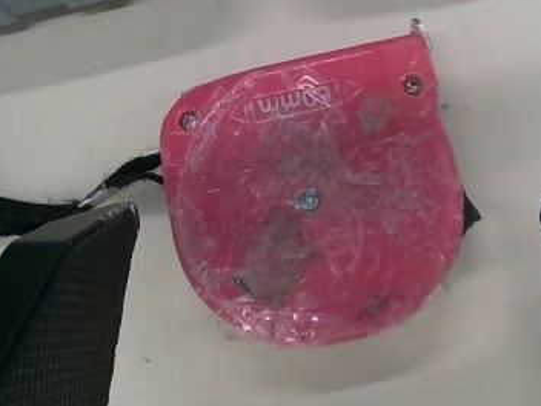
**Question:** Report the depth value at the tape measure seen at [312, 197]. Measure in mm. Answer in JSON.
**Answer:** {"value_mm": 117}

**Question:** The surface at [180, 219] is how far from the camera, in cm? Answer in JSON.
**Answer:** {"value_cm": 12.0}

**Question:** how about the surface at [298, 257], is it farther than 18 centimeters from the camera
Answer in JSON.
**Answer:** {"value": false}

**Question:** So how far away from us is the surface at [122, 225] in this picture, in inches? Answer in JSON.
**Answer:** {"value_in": 3.8}

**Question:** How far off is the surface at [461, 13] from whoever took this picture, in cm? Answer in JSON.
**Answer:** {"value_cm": 13.4}

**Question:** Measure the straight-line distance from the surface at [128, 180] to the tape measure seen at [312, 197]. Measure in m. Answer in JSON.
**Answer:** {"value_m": 0.042}

